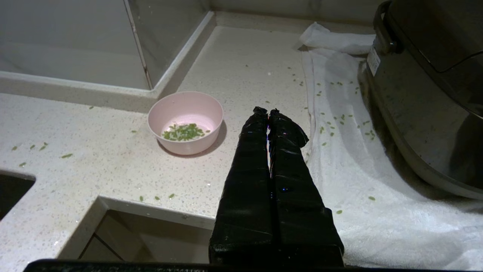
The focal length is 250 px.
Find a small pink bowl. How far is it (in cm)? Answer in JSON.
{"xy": [186, 107], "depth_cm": 44.2}
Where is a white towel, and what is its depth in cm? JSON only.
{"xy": [409, 227], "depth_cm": 31.9}
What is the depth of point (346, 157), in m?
0.40
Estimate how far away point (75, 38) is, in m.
0.39
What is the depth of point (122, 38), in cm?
37.3
